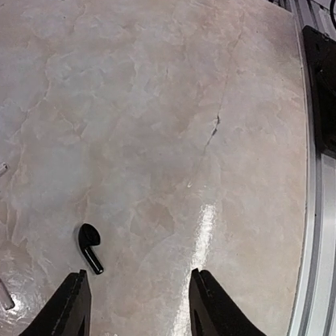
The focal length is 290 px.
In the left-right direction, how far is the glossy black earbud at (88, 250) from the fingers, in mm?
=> Roughly 30 millimeters to the left.
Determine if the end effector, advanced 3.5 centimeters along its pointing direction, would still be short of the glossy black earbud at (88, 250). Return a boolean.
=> True
